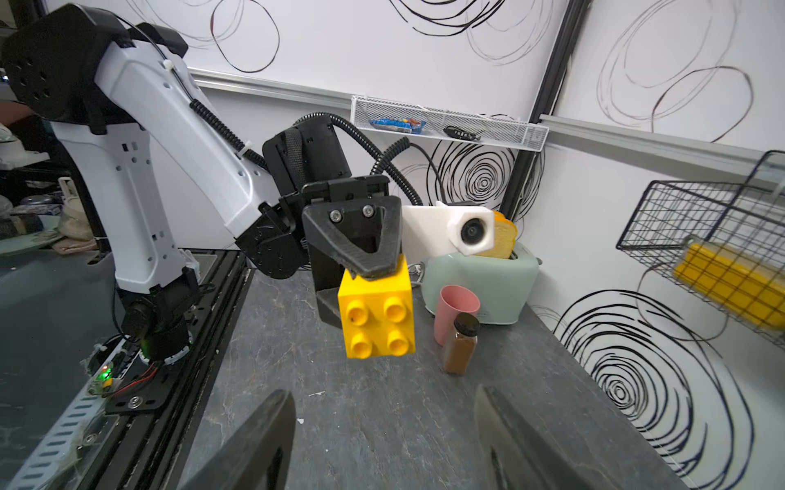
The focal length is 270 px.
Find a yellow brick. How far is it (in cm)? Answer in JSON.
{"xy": [377, 315], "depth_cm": 11.8}
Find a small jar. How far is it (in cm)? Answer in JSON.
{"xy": [462, 335], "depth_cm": 47.4}
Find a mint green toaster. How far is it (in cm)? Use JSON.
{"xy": [500, 279], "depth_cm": 56.9}
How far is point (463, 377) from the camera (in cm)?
51.2
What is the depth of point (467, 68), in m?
0.636
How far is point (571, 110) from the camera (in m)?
0.644
